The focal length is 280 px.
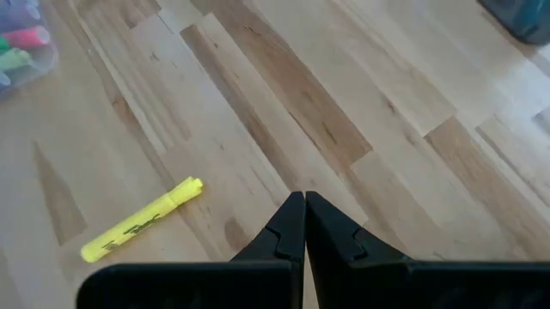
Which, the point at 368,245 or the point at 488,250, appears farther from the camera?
the point at 488,250

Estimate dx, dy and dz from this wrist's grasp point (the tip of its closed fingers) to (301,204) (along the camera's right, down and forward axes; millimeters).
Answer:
(-4, -2, -19)

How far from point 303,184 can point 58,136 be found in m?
0.265

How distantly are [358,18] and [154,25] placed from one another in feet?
0.753

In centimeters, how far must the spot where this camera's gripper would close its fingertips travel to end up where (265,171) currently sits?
16.1

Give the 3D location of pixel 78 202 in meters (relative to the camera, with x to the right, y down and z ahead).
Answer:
(-0.202, 0.047, 0.275)

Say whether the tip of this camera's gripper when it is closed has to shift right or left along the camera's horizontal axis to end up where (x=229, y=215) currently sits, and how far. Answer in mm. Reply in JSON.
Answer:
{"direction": "left", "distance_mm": 58}

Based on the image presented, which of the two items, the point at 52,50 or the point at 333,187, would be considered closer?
the point at 333,187

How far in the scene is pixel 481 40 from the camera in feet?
0.919

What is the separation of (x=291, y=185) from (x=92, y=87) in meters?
0.245

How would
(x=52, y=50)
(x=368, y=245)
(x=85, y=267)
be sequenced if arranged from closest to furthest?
(x=368, y=245), (x=85, y=267), (x=52, y=50)

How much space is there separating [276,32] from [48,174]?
28.2 centimetres

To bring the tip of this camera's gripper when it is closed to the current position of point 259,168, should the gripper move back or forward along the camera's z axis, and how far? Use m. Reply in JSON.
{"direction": "forward", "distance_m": 0.160}

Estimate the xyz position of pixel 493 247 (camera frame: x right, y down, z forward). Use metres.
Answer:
(0.184, 0.079, 0.237)

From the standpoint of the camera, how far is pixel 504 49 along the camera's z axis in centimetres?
27.6

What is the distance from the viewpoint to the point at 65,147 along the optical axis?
0.951ft

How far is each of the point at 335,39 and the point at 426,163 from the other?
156 millimetres

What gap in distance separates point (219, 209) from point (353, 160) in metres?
0.135

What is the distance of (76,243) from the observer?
26.6 centimetres

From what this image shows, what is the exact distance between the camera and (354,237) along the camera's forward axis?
0.068 meters

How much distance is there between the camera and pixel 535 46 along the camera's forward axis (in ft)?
0.899

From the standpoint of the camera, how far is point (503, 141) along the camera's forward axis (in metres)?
0.256

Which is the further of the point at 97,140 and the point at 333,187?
the point at 97,140

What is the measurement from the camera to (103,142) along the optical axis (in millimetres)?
288

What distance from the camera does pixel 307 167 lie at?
265 millimetres

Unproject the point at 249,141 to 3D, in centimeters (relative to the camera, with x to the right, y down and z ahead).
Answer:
(-3.0, -1.4, 27.6)

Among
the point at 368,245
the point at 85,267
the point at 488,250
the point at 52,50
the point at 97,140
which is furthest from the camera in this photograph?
the point at 52,50
